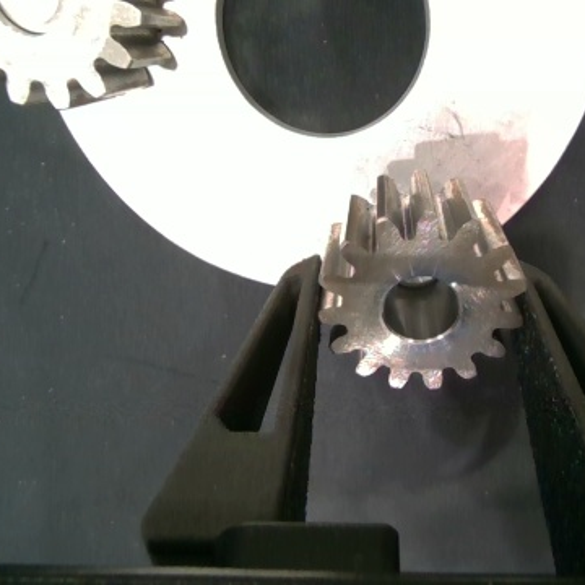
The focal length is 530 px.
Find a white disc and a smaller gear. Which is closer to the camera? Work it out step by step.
White disc: pixel (499, 98), depth: about 13.7 cm
Smaller gear: pixel (418, 309), depth: about 11.2 cm
Comparison: 11.2 < 13.7
Closer to the camera: smaller gear
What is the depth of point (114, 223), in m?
0.150
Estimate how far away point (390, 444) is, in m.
0.189
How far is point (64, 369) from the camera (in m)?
0.170
